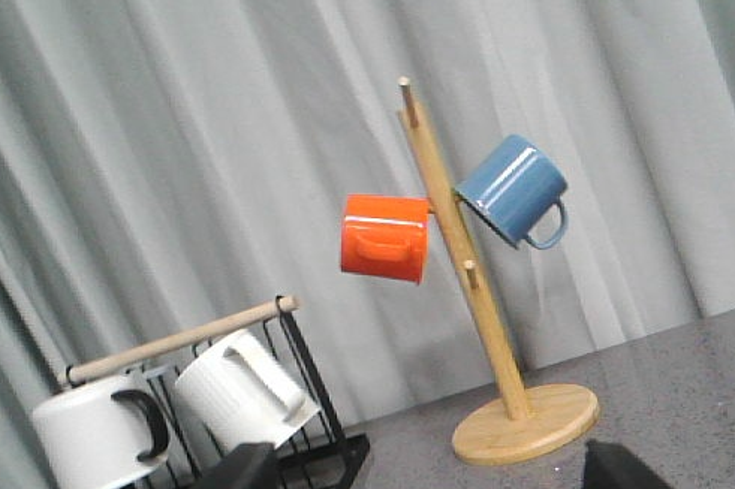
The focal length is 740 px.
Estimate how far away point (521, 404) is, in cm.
65.9
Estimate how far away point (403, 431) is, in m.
0.772
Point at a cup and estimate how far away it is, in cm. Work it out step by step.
Pixel: (515, 186)
Endpoints: (492, 228), (554, 166)
Span in pixels = √((554 - 492)² + (228 - 166)²) = 88 px
Real span ≈ 7.1 cm
Depth = focal length × real span / span in pixels = 740 × 7.1 / 88 = 59.7 cm
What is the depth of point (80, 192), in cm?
82.9
